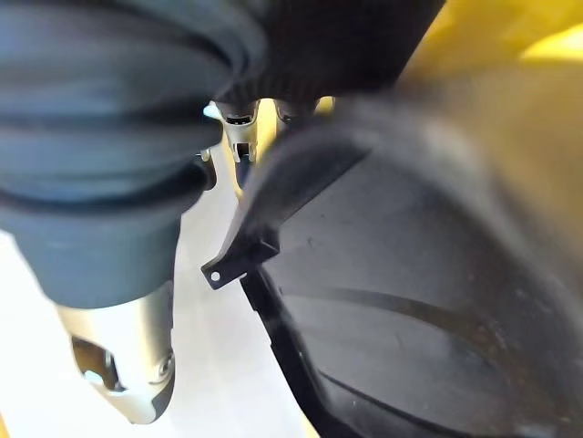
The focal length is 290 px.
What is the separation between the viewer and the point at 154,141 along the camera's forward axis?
0.050 m

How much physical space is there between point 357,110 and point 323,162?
0.034 metres

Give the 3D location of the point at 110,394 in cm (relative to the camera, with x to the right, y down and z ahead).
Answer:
(-4.7, 4.6, 8.2)

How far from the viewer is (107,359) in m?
0.076

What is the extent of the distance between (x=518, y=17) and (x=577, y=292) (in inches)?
4.80

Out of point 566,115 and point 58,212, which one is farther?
point 566,115

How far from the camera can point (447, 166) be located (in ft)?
0.464

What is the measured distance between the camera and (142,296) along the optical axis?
0.069 meters

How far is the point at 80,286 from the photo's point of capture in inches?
2.47

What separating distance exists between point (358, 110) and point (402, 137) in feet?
0.084

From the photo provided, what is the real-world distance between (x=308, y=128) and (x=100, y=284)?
0.116 metres

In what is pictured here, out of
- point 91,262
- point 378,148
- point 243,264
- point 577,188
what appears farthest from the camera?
point 243,264

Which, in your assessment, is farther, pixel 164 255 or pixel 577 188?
pixel 577 188

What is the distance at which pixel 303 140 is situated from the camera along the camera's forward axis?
0.149 m

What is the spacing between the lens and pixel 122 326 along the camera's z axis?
0.071 metres

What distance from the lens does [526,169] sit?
5.18 inches

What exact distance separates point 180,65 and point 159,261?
0.133 feet

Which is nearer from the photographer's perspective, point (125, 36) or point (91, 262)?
point (125, 36)

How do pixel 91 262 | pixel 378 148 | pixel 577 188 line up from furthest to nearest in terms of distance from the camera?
pixel 378 148 → pixel 577 188 → pixel 91 262

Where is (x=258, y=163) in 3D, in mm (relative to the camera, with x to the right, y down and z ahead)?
(-11, -39, 161)

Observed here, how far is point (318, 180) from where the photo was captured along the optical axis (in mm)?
175

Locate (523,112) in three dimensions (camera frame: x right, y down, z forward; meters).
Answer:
(0.109, -0.053, 0.127)

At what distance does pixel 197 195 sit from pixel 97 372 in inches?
2.20
